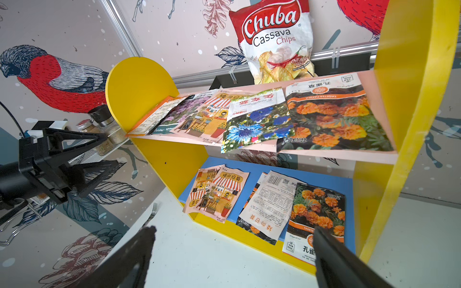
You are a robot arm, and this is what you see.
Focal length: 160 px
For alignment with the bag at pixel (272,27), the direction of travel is right.
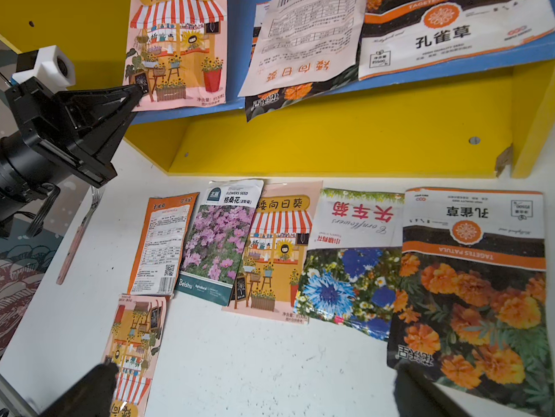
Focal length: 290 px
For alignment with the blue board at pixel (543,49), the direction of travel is right.
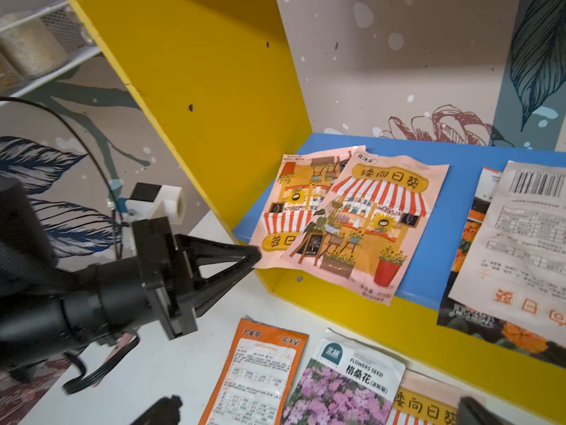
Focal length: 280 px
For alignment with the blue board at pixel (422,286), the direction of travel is right.
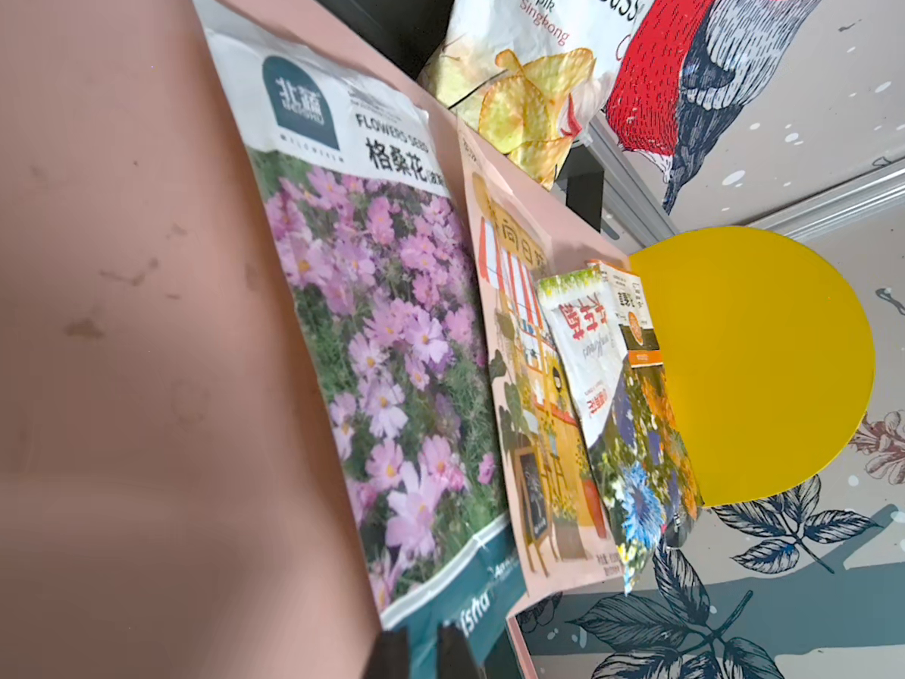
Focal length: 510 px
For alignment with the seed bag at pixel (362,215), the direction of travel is left.
